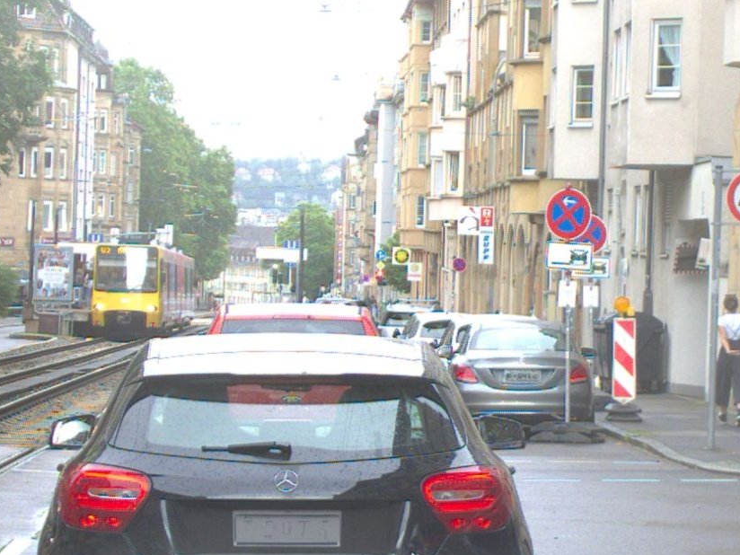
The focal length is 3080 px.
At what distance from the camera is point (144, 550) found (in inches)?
405

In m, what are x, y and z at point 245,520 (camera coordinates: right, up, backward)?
(-0.42, -0.81, -10.31)

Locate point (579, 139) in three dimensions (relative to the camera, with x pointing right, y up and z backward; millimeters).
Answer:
(4637, 3034, -68117)

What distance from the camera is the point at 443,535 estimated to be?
33.8 ft

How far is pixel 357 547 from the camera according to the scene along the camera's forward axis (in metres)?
10.3

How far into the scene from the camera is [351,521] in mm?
10306

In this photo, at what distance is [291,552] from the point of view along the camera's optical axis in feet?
33.7

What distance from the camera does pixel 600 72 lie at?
2670 inches

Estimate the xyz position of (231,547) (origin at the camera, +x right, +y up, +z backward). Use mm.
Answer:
(-452, -876, -10027)

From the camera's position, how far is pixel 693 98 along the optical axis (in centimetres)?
5215

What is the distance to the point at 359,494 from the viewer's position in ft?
33.7

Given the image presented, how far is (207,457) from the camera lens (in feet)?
34.0
